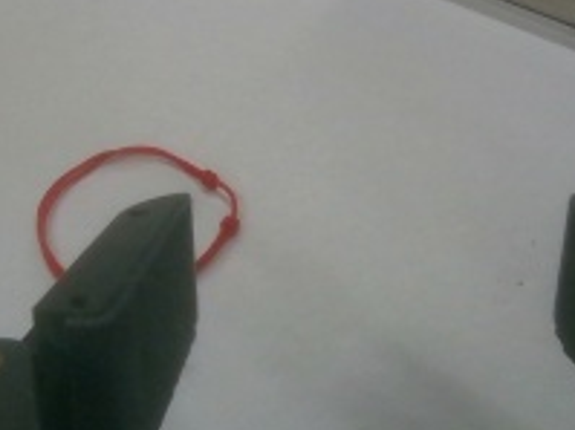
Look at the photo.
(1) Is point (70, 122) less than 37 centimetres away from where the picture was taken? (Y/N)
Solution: Y
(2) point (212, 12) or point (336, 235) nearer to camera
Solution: point (336, 235)
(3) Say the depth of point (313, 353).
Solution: ~14.2 centimetres
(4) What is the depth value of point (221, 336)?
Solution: ~14.7 centimetres
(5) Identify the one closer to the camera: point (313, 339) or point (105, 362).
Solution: point (105, 362)
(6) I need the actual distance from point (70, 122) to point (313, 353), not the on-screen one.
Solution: ~10.5 centimetres
